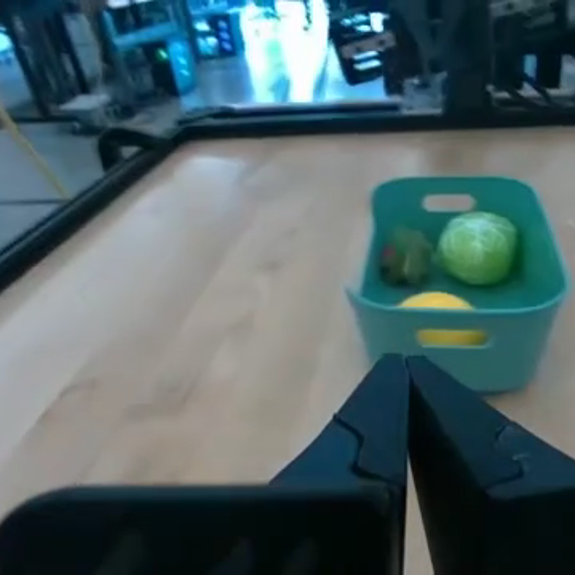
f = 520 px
**Question:** What would you say the width of the green ball is?
**Answer:** 4.6 centimeters

**Question:** Find the distance between the yellow lemon at [427, 336] and the green ball at [479, 233].
**Answer:** 10.8 centimeters

